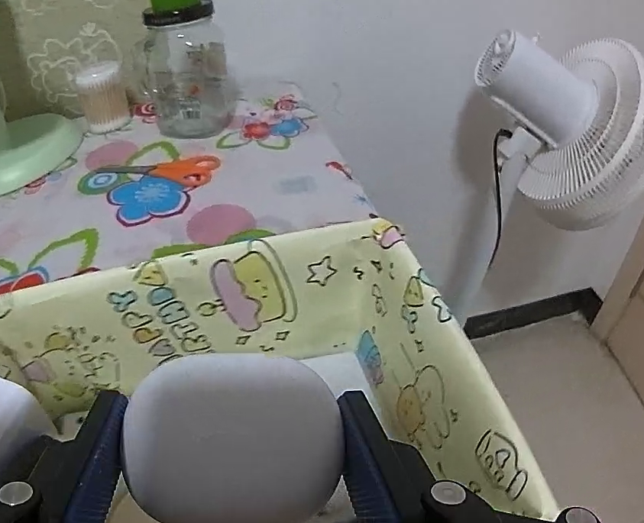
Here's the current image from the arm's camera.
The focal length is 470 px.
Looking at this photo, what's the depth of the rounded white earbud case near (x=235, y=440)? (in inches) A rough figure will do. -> Roughly 4 inches.
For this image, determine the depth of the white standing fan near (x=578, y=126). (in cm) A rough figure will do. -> Somewhere near 53 centimeters.
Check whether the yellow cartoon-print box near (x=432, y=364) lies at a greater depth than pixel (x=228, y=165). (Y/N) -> N
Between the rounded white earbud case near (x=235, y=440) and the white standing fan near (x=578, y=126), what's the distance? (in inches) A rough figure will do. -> Looks like 24 inches.
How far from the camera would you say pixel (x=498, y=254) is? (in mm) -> The depth is 1014 millimeters.
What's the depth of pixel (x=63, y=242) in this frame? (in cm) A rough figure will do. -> 34 centimeters or so.
